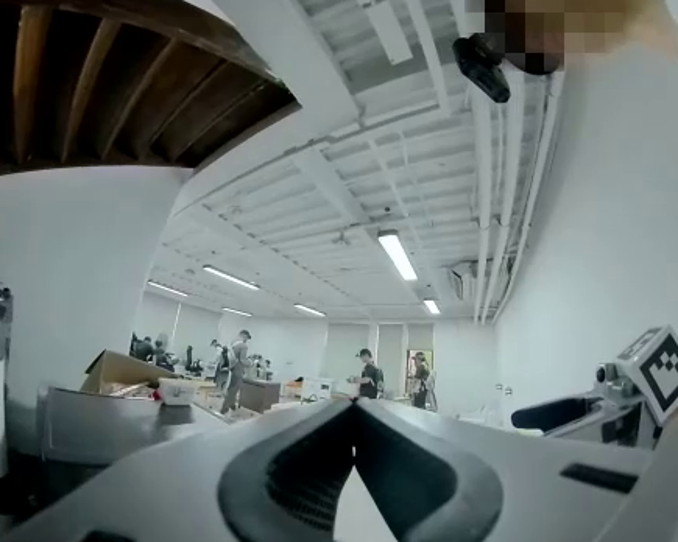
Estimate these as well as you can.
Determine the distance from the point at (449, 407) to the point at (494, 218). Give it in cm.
369.6 centimeters or so.

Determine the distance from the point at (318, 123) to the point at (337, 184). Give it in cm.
72.6 centimeters or so.

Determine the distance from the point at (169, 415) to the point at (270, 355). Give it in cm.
500.0 centimeters or so.

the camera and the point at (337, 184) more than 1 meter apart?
yes

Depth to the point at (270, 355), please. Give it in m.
The camera is 5.281 meters from the point at (270, 355).

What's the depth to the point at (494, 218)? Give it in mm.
It's about 1731 millimeters away.

